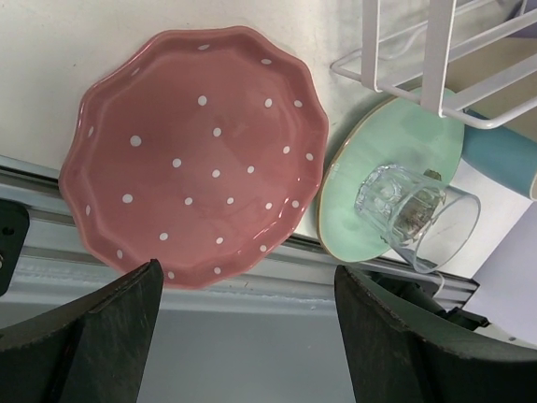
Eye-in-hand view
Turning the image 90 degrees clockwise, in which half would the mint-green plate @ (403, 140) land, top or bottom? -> Bottom.
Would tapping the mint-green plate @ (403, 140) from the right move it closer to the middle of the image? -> Yes.
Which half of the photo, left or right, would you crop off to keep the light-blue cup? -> Left.
